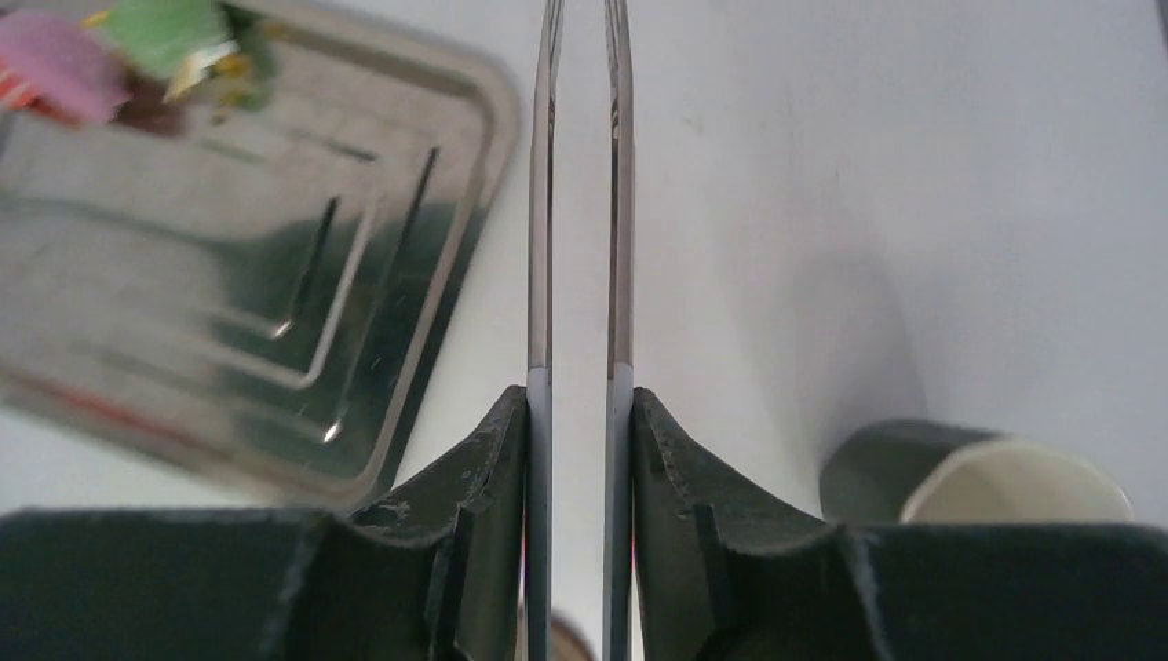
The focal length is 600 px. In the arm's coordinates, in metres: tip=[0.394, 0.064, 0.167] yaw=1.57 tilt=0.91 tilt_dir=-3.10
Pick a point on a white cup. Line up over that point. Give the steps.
White cup: at (1007, 481)
Where the gripper would land: (599, 368)
Error right in the picture: about 0.169 m
Error up in the picture: about -0.042 m
Picture right, in the arm's axes = (cos(yaw), sin(yaw)) = (cos(1.57), sin(1.57)) = (0.001, 1.000)
Picture up, in the arm's axes = (-sin(yaw), cos(yaw)) = (-1.000, 0.001)
Move = error right * picture right + error up * picture up = 0.169 * (0.001, 1.000) + (-0.042) * (-1.000, 0.001) = (0.042, 0.169) m
Goal = tip + move = (0.394, 0.064) + (0.042, 0.169) = (0.436, 0.233) m
Length of the move = sqrt(0.042^2 + 0.169^2) = 0.174 m
Lined up before the move (within 0.02 m)? 0.174 >= 0.02, so no
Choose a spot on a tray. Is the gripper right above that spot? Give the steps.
Tray: at (233, 258)
Where the gripper would land: (599, 368)
Error right in the picture: about -0.202 m
Error up in the picture: about 0.060 m
Picture right, in the arm's axes = (cos(yaw), sin(yaw)) = (cos(1.57), sin(1.57)) = (0.001, 1.000)
Picture up, in the arm's axes = (-sin(yaw), cos(yaw)) = (-1.000, 0.001)
Move = error right * picture right + error up * picture up = -0.202 * (0.001, 1.000) + 0.060 * (-1.000, 0.001) = (-0.060, -0.202) m
Goal = tip + move = (0.394, 0.064) + (-0.060, -0.202) = (0.334, -0.138) m
Length of the move = sqrt((-0.060)^2 + (-0.202)^2) = 0.211 m
Lined up (within 0.02 m)? 0.211 >= 0.02, so no
